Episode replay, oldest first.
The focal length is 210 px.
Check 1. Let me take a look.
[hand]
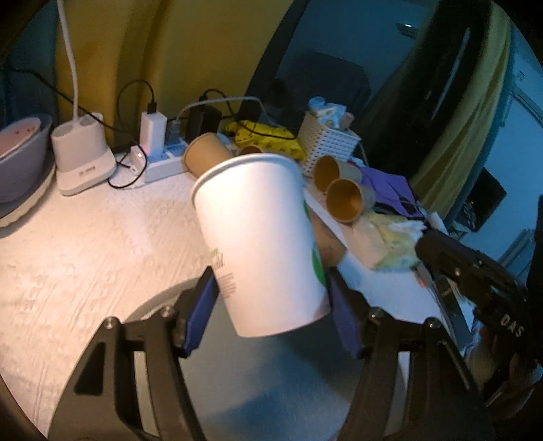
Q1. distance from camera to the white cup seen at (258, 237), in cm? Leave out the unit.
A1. 9.2

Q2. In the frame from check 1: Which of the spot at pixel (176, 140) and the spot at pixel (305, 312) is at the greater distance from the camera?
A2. spot at pixel (176, 140)

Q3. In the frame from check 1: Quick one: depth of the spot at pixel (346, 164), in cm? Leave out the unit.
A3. 36.6

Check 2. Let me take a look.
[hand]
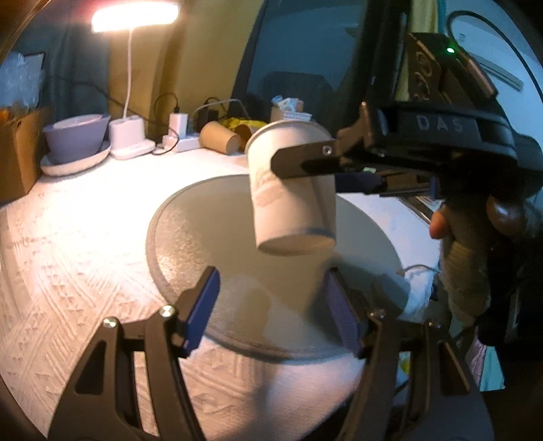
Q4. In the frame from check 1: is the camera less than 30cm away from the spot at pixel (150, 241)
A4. Yes

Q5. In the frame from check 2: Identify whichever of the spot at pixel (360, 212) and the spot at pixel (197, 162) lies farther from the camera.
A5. spot at pixel (197, 162)

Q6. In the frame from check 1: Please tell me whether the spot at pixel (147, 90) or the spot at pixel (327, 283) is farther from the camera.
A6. spot at pixel (147, 90)

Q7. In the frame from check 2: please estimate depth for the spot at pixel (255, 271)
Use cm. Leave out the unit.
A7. 18.0

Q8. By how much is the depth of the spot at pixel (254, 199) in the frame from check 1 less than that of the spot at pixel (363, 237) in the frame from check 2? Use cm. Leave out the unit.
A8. 16.4

